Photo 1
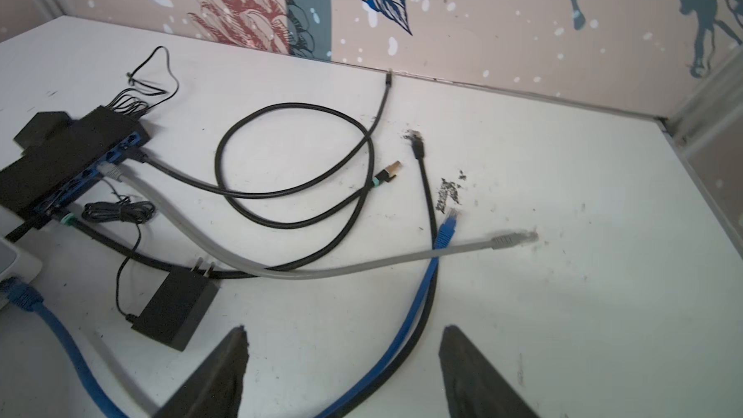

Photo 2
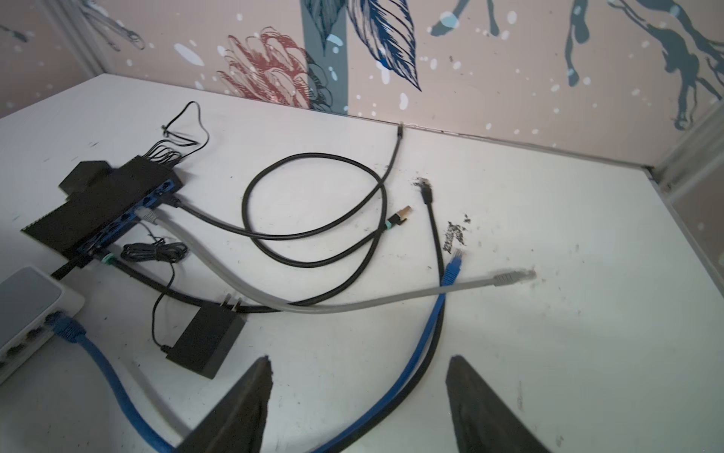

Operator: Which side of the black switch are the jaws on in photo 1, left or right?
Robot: Right
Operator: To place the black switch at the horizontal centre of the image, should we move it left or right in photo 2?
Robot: Right
